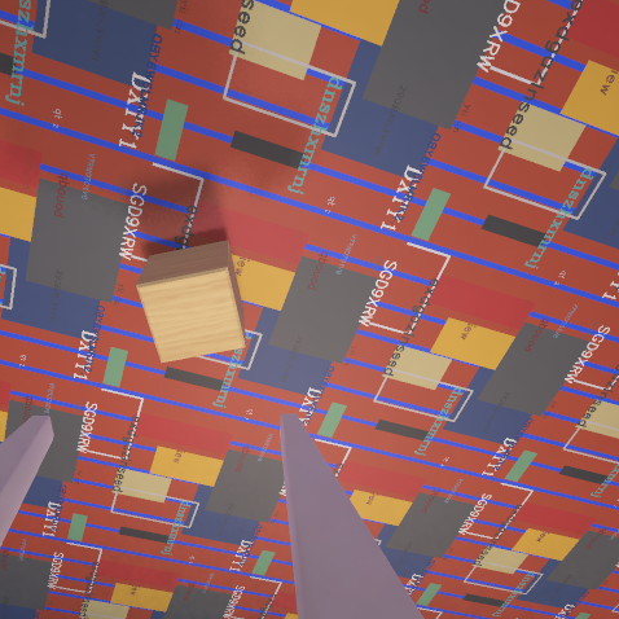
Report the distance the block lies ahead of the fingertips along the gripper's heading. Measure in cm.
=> 12.0 cm
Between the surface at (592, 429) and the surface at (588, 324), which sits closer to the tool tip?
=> The surface at (588, 324)
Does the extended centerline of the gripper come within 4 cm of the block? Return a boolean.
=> True
